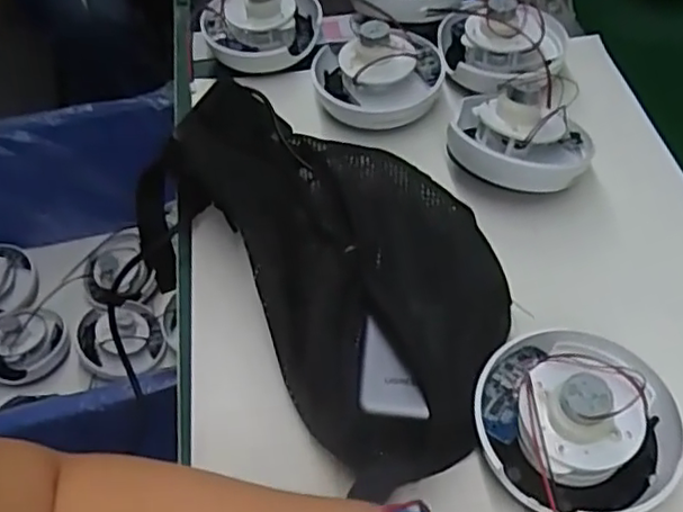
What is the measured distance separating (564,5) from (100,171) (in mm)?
541

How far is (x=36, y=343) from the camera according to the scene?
0.843 metres

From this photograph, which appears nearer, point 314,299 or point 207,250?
point 314,299

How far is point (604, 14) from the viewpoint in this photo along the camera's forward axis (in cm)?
74.0

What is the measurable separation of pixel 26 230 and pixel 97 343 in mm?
190

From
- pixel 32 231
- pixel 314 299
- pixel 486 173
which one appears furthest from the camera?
pixel 32 231

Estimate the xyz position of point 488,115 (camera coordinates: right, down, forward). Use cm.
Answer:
(10.7, -10.2, 51.0)

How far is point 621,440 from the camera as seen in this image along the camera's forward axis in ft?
1.195

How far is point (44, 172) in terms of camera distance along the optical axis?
2.665 ft

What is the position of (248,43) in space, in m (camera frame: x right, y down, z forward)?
(-0.080, -0.182, 0.595)

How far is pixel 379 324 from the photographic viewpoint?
1.326 feet

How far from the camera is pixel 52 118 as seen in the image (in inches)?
31.59

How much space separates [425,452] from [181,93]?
50.1cm

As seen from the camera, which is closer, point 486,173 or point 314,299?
point 314,299

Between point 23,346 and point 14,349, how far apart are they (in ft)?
0.034

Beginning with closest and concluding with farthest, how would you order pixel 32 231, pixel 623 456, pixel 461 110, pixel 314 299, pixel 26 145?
pixel 623 456
pixel 314 299
pixel 461 110
pixel 26 145
pixel 32 231

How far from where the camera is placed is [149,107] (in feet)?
2.763

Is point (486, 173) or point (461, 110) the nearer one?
point (486, 173)

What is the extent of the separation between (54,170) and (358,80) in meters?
0.445

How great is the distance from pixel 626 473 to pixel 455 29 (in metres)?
0.366

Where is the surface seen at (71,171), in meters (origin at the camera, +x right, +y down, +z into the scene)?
(-0.315, -0.099, 0.814)

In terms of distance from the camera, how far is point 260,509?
1.026ft

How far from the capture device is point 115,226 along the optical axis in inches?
37.60
